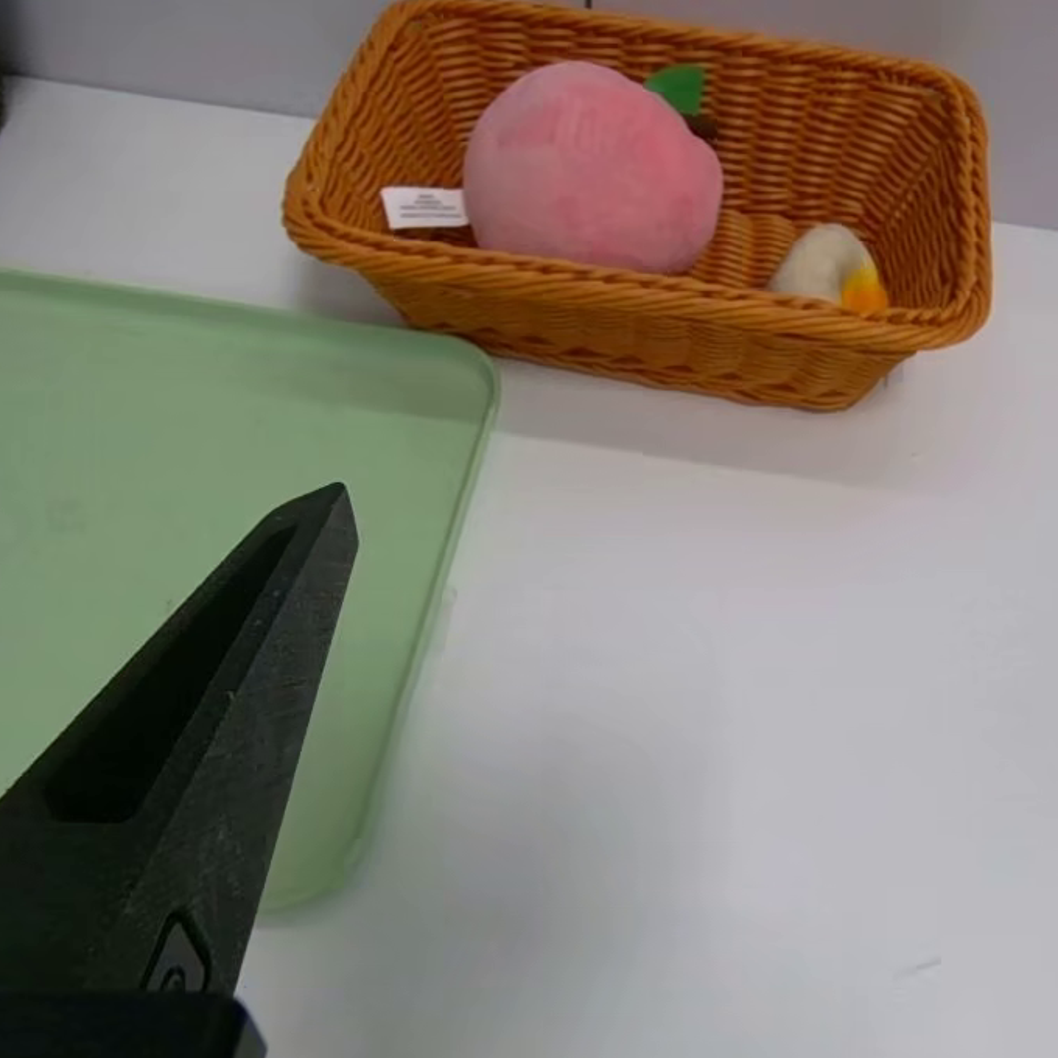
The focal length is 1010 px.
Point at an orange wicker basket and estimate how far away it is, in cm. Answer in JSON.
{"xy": [853, 137], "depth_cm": 51.8}
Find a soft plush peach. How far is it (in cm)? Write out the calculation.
Position in the image: (590, 173)
Opposite edges: (469, 145), (721, 183)
Size in the image = √((721 − 469)² + (183 − 145)²) = 255 px
Actual size ≈ 11.7 cm
Distance from the camera = focal length × actual size / size in the image = 1010 × 11.7 / 255 = 46.3 cm
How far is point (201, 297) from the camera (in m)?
0.49
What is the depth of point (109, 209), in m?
0.54
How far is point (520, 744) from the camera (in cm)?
38.7
